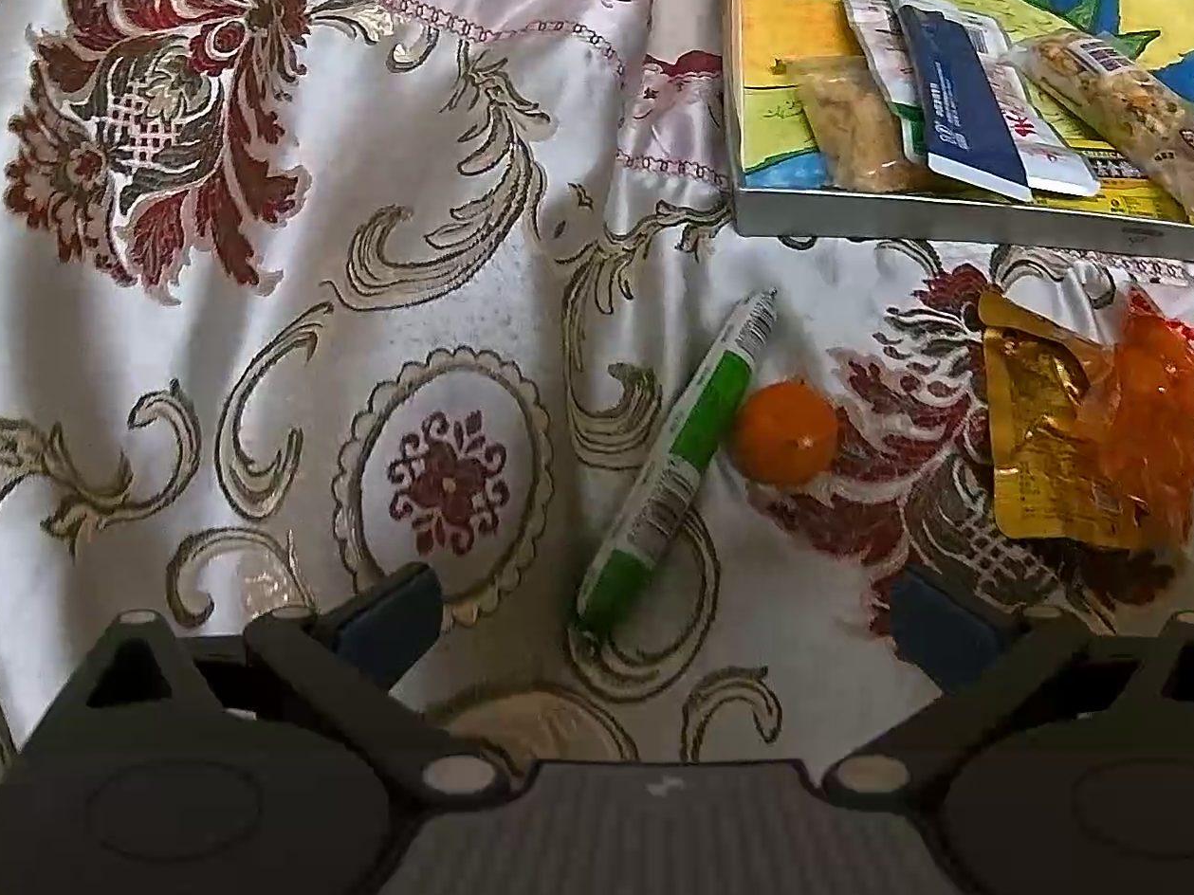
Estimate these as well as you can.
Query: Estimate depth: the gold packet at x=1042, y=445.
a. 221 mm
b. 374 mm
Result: a.
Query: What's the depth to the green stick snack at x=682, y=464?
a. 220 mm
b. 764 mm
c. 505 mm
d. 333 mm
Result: a.
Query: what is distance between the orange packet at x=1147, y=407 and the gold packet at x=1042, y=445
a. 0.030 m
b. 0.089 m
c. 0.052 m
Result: c.
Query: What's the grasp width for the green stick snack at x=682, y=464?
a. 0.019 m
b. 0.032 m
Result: a.
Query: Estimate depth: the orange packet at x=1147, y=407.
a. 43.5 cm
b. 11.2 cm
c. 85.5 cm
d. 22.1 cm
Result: d.
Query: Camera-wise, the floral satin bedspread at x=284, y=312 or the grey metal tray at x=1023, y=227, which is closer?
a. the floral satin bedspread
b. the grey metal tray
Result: a.
